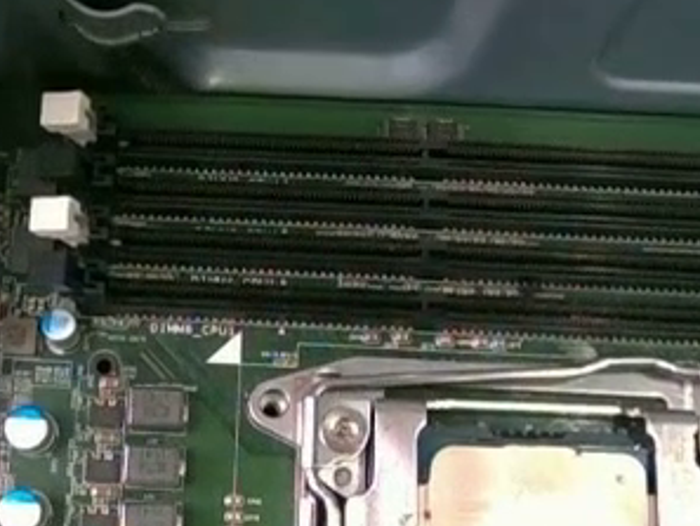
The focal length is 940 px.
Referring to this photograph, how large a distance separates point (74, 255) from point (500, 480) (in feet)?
0.283

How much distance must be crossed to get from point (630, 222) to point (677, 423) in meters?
0.040

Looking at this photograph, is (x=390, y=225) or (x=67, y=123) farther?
(x=390, y=225)

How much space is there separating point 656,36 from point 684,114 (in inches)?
1.13

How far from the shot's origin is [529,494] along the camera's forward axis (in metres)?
0.169

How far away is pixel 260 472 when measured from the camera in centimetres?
17.1

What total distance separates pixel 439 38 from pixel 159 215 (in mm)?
62

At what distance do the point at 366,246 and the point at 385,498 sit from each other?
4.9 centimetres

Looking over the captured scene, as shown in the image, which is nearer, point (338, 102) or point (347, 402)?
point (347, 402)

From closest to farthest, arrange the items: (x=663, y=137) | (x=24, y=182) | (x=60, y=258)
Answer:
(x=60, y=258), (x=24, y=182), (x=663, y=137)

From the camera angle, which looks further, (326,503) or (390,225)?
(390,225)

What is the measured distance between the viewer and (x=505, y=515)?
0.549 feet

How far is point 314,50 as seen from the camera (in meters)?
0.189

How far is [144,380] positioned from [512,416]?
0.069m

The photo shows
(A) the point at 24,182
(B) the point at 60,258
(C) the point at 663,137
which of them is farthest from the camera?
(C) the point at 663,137

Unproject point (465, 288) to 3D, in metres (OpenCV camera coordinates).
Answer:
(0.022, 0.005, 0.187)

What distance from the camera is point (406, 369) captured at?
0.180 m

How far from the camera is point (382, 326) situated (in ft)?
0.598

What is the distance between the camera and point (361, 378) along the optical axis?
6.90 inches

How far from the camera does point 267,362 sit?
7.00 inches

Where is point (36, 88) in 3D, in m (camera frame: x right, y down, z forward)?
(-0.064, -0.036, 0.190)

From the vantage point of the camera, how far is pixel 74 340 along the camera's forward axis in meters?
0.169

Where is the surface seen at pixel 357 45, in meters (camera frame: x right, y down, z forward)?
(0.001, -0.041, 0.187)
